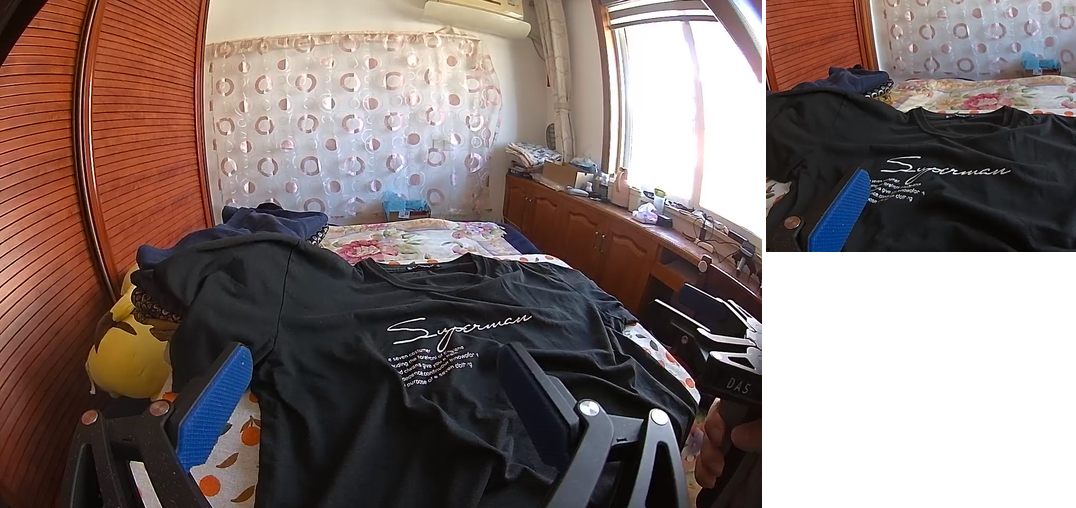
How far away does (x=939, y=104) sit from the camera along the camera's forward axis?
1.18 metres

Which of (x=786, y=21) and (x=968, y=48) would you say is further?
(x=968, y=48)

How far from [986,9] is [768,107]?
2000 mm

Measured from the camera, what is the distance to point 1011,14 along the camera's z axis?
1.89 metres

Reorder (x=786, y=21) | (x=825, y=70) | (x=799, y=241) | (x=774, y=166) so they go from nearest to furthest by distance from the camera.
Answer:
(x=799, y=241) < (x=774, y=166) < (x=786, y=21) < (x=825, y=70)

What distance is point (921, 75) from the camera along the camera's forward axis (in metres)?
2.41

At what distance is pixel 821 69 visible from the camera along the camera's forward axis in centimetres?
115.0

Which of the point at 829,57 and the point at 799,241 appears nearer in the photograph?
the point at 799,241

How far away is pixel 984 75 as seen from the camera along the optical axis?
219.1 centimetres

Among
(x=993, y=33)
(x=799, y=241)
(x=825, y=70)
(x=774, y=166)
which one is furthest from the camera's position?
(x=993, y=33)

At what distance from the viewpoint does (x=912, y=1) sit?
7.035ft

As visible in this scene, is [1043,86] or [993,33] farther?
[993,33]

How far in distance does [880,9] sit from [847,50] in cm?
120.6

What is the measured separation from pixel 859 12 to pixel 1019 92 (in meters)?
1.03

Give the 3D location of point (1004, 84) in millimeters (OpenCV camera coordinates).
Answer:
(473, -237, 1370)

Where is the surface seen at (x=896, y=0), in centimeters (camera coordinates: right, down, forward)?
(-27.8, -117.8, 219.4)

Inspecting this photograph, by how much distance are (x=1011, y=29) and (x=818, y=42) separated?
158.1 centimetres

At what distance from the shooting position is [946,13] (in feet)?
6.82

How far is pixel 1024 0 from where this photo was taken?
1.79 meters

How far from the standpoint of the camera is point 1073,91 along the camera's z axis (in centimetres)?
113.2

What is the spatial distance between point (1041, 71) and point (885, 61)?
1.51 meters

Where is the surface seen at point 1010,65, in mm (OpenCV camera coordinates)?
(780, -536, 2068)

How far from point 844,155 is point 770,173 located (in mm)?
170
